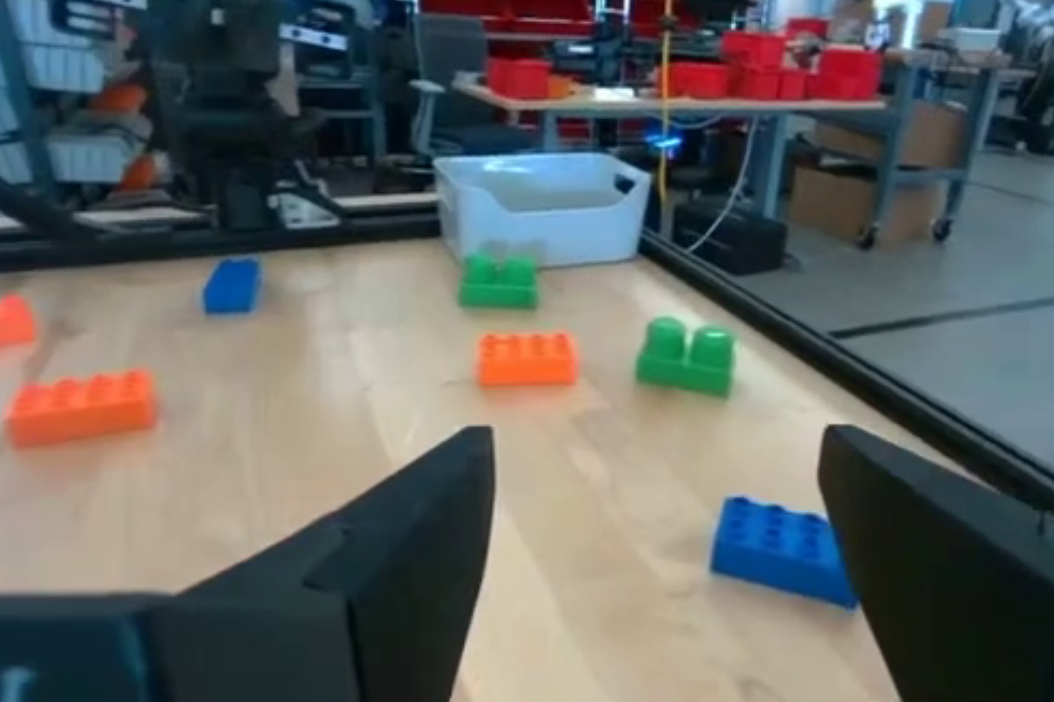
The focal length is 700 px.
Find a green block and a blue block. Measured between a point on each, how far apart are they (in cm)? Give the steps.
Green block: at (685, 364), depth ≈ 45.5 cm
Blue block: at (775, 552), depth ≈ 29.8 cm
Difference in the image plane ≈ 7.5 cm
Depth difference = 45.5 - 29.8 = 15.7 cm
Straight-line distance = √(difference in the image plane² + depth difference²) = √(7.5² + 15.7²) = 17.4 cm
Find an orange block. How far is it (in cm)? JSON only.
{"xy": [74, 408], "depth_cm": 37.0}
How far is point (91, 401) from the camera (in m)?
0.376
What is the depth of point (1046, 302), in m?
3.004
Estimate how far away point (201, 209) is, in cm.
69.5
